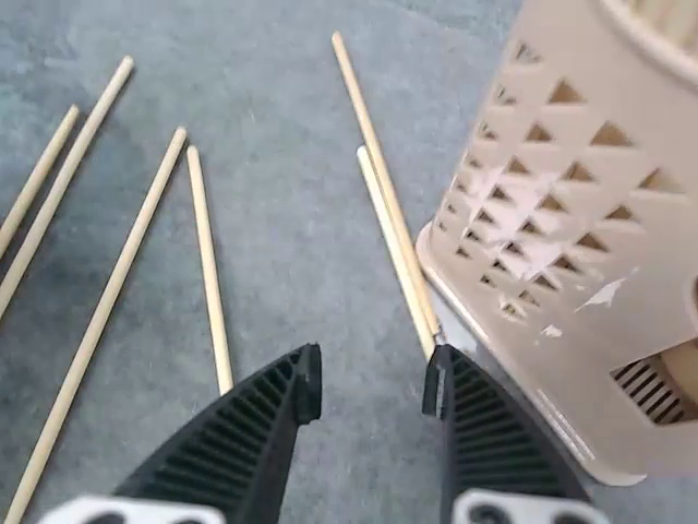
How much is the distance from the basket at <578, 218> to the spot at <212, 377>?
A) 23.7 cm B) 15.7 cm

B) 15.7 cm

Camera distance of the basket at <578, 218>?
A) 138.1 cm B) 30.2 cm C) 64.6 cm D) 14.1 cm

D) 14.1 cm

Estimate depth: the spot at <539, 309>.
A) 18.3 cm B) 11.9 cm

A) 18.3 cm

How far off is the spot at <349, 374> from whoever took this picture?
A) 21.8 cm B) 40.1 cm

A) 21.8 cm

